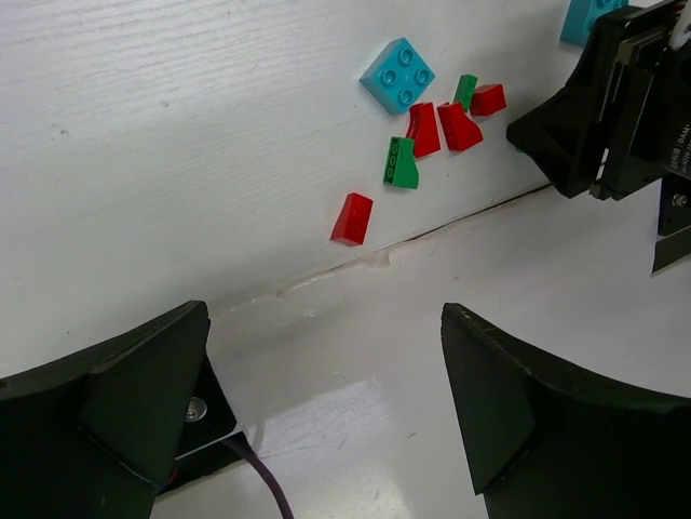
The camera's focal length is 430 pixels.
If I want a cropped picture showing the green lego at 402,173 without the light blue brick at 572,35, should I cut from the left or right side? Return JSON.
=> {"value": "right"}
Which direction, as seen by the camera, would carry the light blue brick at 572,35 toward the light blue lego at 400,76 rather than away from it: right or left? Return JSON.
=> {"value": "left"}
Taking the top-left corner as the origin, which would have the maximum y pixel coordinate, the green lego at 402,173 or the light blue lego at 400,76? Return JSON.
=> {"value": "the green lego"}
